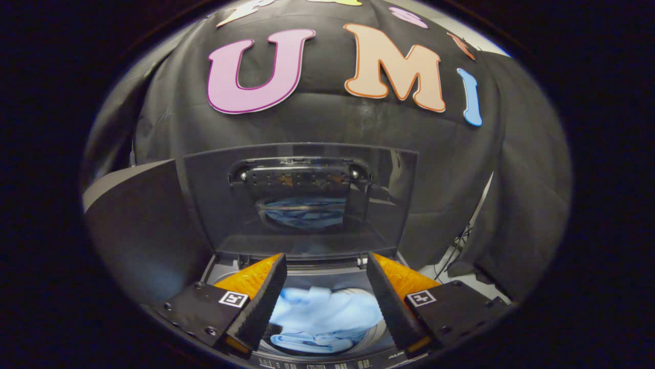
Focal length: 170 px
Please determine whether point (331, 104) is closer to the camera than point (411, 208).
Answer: yes
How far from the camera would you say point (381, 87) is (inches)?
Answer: 12.5 inches
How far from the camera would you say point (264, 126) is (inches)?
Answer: 13.6 inches
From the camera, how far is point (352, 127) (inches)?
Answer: 14.5 inches
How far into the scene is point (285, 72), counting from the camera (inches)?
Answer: 11.1 inches
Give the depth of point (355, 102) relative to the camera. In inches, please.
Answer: 13.3 inches
